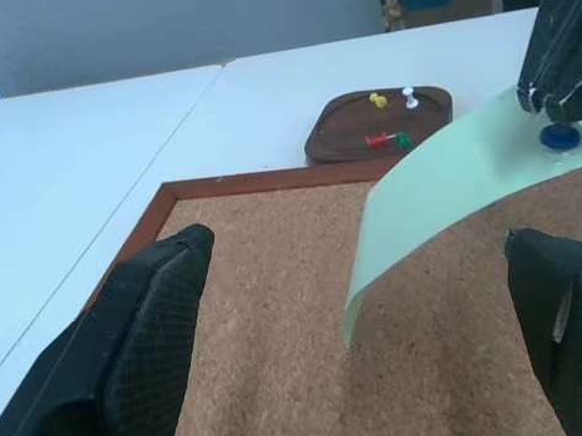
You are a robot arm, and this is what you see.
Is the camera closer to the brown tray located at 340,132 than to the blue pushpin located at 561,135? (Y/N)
N

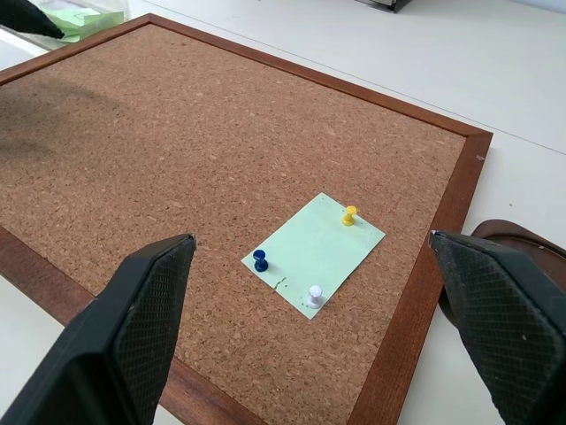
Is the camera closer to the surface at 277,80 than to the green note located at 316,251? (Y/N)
N

